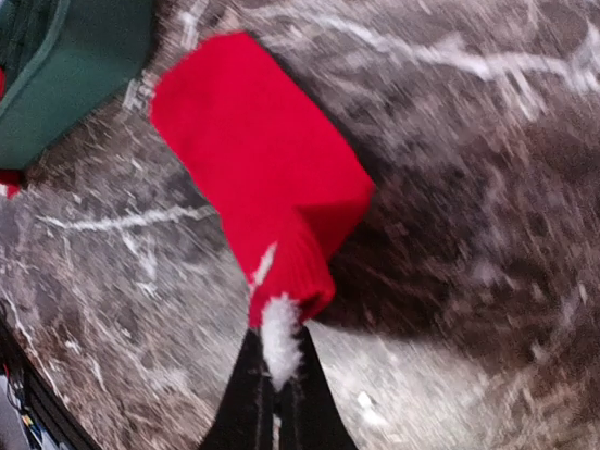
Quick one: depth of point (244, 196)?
7.2 inches.

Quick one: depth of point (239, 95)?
7.5 inches.

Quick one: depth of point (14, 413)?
15.6 inches.

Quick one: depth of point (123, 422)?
9.6 inches.

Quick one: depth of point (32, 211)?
13.7 inches.

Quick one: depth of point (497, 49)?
5.1 inches.

